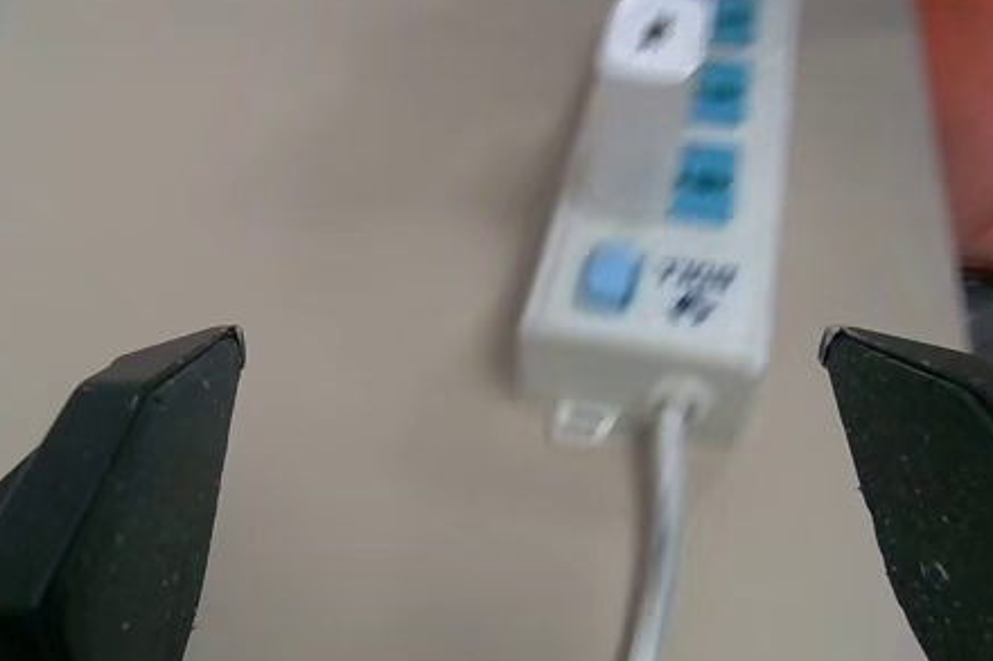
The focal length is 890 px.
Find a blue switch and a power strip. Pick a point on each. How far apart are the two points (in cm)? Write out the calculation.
Blue switch: pixel (612, 267), depth ≈ 21.1 cm
Power strip: pixel (653, 292), depth ≈ 20.8 cm
Offset across the image ≈ 1.1 cm
Depth offset = 21.1 - 20.8 = 0.3 cm
Distance = √(offset across the image² + depth offset²) = √(1.1² + 0.3²) = 1.1 cm
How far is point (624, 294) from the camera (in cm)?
20.6
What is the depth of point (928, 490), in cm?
8.1
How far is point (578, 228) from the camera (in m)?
0.222
